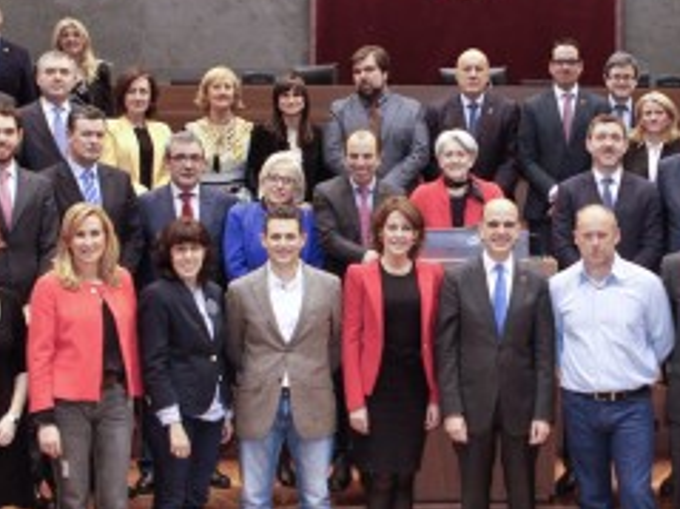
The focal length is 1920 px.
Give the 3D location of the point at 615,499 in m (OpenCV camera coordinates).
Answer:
(1.03, 0.91, 7.12)

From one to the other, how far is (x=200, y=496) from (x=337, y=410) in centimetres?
61

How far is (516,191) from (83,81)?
2104mm

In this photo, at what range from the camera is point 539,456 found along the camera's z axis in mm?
7199

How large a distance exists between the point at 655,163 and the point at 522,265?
110 cm

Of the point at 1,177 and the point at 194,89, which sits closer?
the point at 1,177

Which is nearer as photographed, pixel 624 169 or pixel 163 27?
pixel 624 169

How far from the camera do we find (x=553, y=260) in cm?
711

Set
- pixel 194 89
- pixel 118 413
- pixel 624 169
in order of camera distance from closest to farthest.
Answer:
pixel 118 413 < pixel 624 169 < pixel 194 89

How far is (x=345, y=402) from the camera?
22.3 feet

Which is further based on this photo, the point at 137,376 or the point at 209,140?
the point at 209,140

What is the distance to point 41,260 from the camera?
6726 millimetres

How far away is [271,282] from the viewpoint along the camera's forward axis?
6559 millimetres

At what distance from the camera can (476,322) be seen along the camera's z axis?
6615mm

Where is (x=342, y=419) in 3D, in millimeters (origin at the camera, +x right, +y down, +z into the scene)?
(11, 594, 6937)

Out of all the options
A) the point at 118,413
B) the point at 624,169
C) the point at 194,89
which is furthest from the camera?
the point at 194,89

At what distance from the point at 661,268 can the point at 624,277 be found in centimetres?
18

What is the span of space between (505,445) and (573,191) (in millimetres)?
1053

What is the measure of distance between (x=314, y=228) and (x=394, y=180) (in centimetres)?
66

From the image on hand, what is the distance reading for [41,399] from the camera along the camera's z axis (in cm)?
602

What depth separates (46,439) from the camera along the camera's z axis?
6.06m

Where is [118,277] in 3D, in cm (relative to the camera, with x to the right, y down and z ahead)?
(-71, 7, 627)

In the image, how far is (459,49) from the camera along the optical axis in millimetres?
11941
